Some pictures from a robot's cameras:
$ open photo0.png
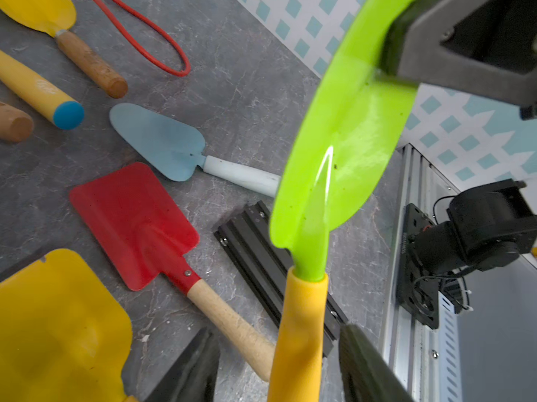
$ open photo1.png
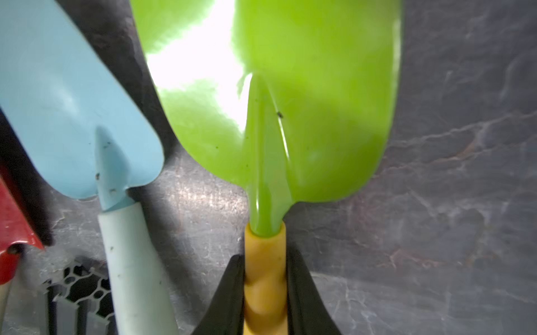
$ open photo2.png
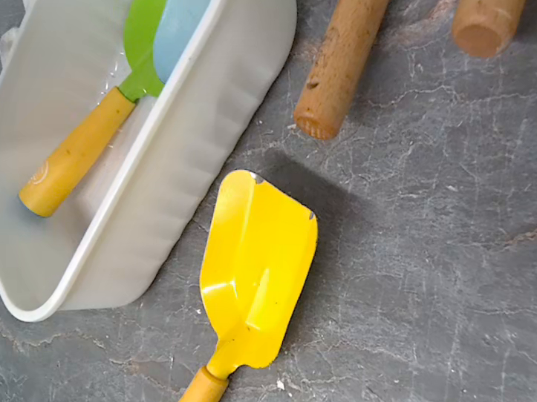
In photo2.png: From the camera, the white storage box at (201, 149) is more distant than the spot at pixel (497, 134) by 2.7 inches.
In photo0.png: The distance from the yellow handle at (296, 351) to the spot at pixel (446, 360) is 13.7 inches.
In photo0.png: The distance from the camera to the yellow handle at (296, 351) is 3.7 inches.
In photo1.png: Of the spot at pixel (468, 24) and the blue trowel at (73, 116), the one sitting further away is the blue trowel at (73, 116).
